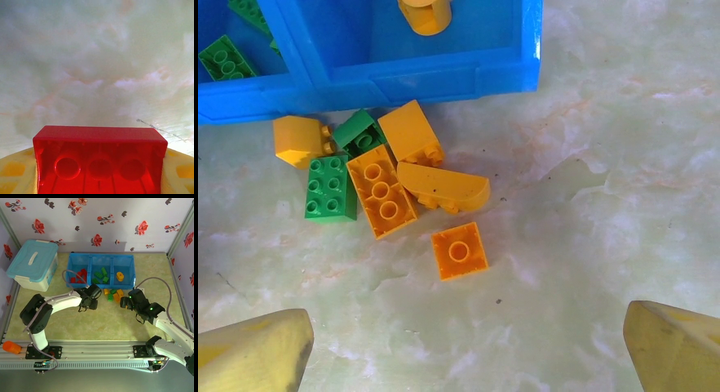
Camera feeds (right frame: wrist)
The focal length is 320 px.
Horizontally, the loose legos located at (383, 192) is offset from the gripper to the left.
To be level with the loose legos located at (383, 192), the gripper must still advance 0.142m.
